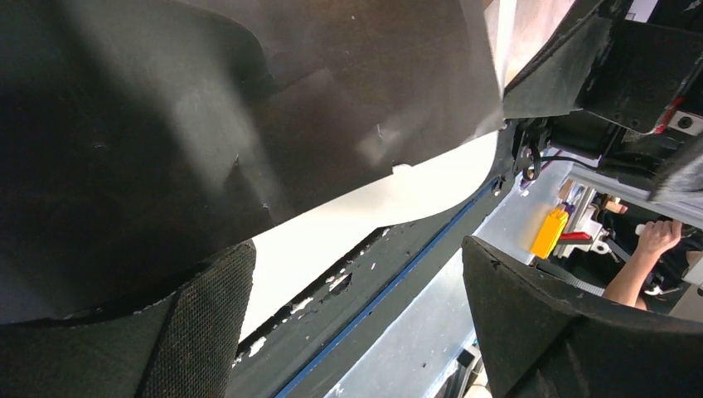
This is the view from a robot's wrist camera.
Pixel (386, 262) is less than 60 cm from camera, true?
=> Yes
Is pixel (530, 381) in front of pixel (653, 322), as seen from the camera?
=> No
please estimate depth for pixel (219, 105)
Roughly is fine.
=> The camera is 10 cm from pixel (219, 105).
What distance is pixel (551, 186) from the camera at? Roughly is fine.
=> That's 65 cm.
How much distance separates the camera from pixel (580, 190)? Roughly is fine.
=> Roughly 102 cm.
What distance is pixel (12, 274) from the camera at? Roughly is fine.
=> Roughly 9 cm from the viewpoint.
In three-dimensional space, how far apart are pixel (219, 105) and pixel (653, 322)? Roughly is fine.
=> The distance is about 11 cm.
